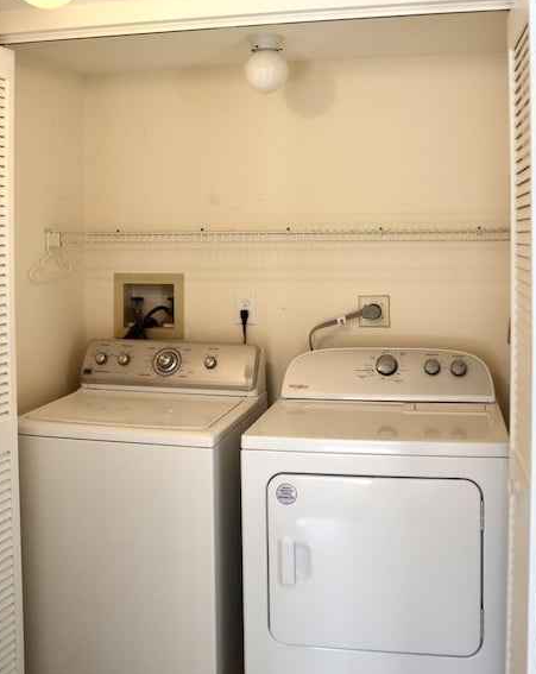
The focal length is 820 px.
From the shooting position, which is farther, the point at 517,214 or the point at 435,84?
the point at 435,84

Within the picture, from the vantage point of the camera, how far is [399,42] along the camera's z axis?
2.53m

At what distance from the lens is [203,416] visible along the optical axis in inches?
97.7

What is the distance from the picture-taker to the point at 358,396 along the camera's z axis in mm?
2604

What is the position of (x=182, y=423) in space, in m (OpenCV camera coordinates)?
(-0.25, 0.25, 2.38)

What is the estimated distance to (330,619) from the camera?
2.19 metres

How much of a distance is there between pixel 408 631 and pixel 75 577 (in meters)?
0.97

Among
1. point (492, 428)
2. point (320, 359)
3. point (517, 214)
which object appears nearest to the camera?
point (517, 214)

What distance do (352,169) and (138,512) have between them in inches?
53.4

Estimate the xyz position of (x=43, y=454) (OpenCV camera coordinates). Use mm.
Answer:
(-659, 345, 2427)

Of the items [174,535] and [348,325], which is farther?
[348,325]

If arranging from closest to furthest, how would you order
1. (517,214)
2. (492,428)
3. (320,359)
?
(517,214), (492,428), (320,359)

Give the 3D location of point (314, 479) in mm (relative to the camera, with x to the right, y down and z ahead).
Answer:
(122, 375, 2160)

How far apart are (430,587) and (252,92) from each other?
5.77 ft

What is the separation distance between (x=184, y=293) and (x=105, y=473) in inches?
34.2

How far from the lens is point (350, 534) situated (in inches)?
84.7

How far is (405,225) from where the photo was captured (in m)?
2.80

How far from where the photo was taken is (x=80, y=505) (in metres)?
2.40

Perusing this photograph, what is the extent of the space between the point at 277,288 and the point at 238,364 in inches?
13.3

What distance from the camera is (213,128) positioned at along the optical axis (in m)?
2.93

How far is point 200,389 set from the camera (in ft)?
9.09

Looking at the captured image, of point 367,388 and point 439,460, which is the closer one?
point 439,460

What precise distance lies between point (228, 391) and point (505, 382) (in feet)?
3.05
